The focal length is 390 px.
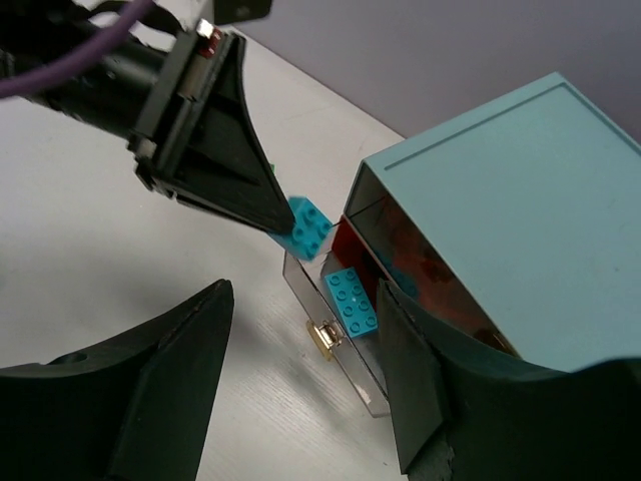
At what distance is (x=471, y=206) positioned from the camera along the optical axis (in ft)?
0.926

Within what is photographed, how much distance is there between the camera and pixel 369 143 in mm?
602

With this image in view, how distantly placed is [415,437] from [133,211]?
1.600 ft

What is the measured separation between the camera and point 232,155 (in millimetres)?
234

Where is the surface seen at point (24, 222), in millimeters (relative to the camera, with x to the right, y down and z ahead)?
(-359, -28, 470)

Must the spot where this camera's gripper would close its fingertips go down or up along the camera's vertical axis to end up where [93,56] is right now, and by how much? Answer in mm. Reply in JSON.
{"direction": "up", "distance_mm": 107}

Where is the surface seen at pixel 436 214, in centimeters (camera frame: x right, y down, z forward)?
(8.1, -2.2, 27.4)

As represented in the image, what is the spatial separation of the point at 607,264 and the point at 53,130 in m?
0.650

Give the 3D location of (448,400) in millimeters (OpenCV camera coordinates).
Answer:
(23, 28, 70)

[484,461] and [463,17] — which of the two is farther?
[463,17]

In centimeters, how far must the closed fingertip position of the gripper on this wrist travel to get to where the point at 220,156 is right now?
11.9

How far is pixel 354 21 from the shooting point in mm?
533

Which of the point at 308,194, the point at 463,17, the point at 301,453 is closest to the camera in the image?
the point at 301,453

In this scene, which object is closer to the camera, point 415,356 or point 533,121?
point 415,356

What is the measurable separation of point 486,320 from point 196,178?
0.656 feet

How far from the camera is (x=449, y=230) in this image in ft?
0.886

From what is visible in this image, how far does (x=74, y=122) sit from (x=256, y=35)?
1.049 ft

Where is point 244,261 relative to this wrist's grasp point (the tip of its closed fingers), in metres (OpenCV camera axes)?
(-0.088, 0.002, 0.339)

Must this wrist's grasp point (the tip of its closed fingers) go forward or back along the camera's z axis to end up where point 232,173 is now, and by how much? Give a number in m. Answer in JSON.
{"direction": "forward", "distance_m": 0.085}

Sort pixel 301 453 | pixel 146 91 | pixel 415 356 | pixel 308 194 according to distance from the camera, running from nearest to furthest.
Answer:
pixel 415 356
pixel 146 91
pixel 301 453
pixel 308 194

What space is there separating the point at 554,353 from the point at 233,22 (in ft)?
0.998

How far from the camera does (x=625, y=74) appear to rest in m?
0.392

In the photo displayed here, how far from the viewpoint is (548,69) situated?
43.0 cm

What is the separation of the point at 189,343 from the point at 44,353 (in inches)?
16.13

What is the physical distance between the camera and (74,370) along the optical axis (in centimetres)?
6.4

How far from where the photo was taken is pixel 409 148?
29.6 centimetres

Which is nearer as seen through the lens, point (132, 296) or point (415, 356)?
point (415, 356)
